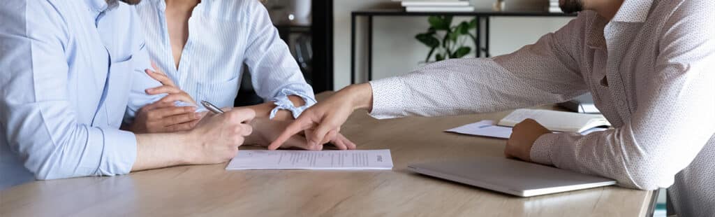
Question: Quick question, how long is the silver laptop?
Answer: 1.1 ft

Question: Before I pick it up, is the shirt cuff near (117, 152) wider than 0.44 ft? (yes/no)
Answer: no

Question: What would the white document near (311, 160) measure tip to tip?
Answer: 1.0 ft

